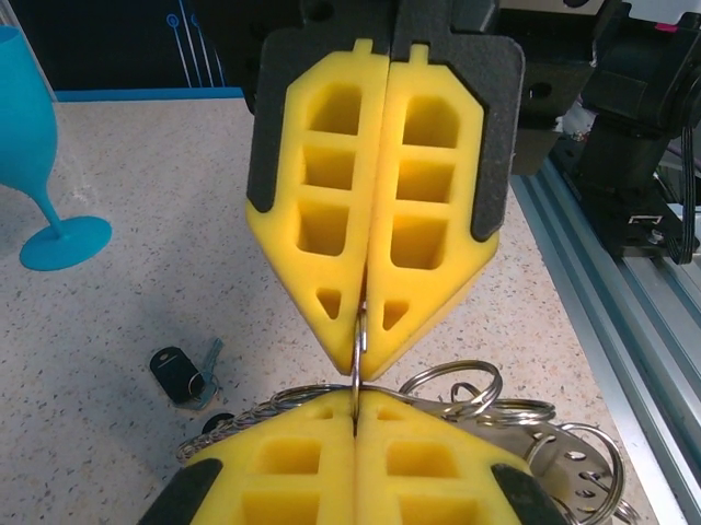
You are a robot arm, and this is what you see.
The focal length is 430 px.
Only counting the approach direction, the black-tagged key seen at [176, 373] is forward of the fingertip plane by 13.8 centimeters.
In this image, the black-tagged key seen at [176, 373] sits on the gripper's left.
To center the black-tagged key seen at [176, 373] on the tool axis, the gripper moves 11.4 centimeters left and 11.3 centimeters down.
